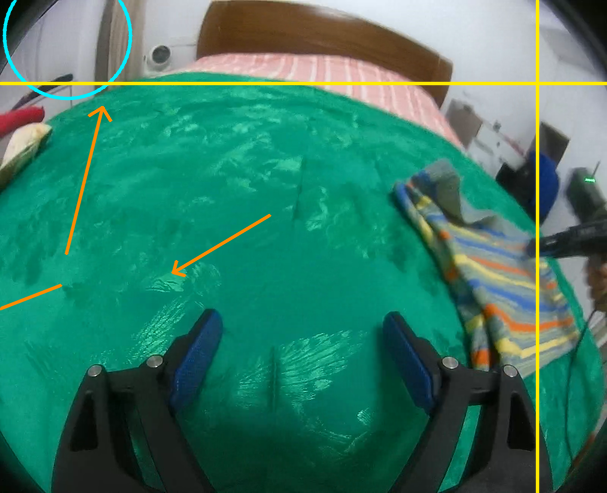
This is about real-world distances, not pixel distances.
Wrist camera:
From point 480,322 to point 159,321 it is 188 mm.
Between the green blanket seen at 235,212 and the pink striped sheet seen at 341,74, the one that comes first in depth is the green blanket.
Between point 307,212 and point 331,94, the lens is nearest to point 307,212.
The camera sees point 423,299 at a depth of 138 mm.
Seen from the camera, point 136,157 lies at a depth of 162 mm.
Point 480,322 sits 117 mm from the camera.
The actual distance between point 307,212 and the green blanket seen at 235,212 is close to 50 mm.
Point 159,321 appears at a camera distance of 89 mm.
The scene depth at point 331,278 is 132 mm.
